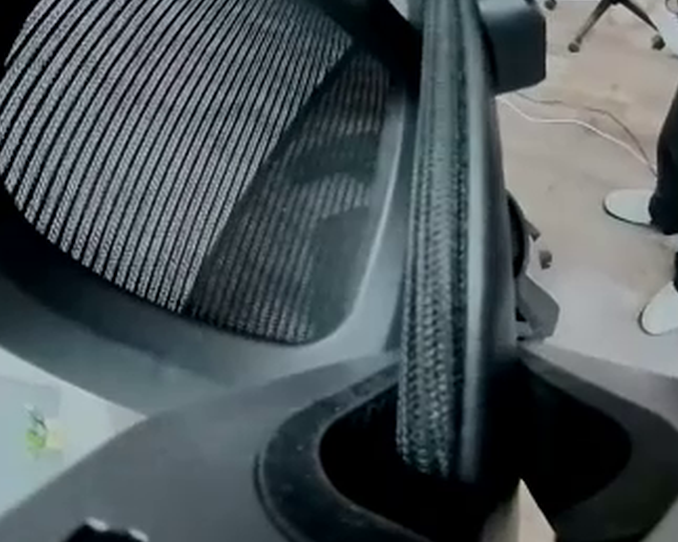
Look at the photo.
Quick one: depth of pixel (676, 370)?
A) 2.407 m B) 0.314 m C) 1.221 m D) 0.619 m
D
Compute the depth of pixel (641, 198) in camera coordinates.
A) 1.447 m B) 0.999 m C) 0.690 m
C
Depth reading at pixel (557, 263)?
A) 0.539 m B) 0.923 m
B
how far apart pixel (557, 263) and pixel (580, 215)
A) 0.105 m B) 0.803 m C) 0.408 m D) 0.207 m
D
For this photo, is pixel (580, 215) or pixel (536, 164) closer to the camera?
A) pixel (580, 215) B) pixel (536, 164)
A
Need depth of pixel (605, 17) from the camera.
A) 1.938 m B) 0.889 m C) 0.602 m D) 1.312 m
B
